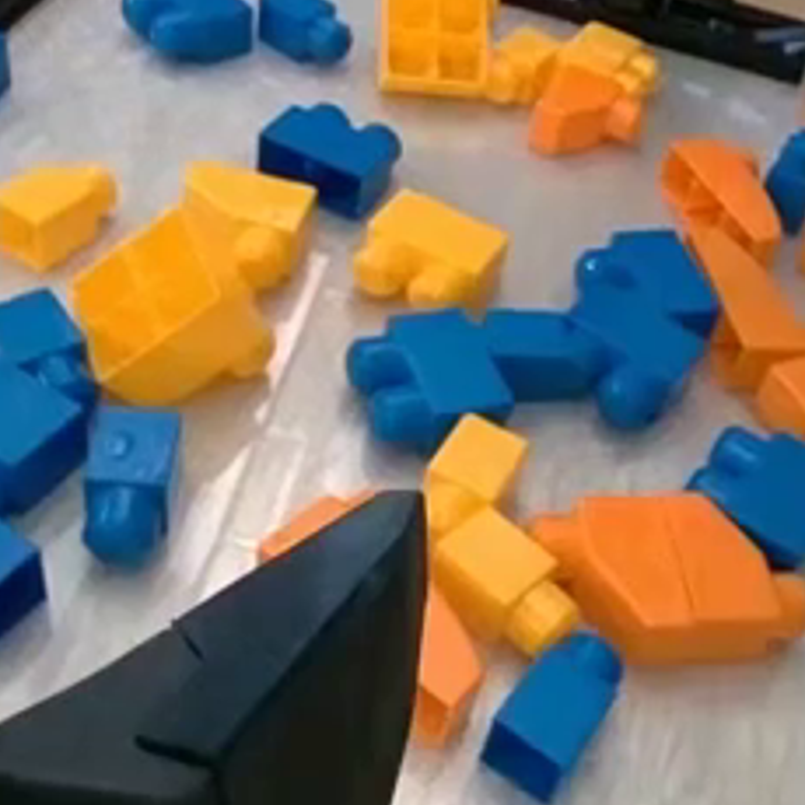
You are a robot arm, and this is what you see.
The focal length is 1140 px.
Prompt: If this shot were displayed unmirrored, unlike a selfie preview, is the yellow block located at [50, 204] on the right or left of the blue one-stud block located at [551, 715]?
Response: Left.

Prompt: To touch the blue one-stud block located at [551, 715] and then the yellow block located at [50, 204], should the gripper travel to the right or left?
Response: Left.

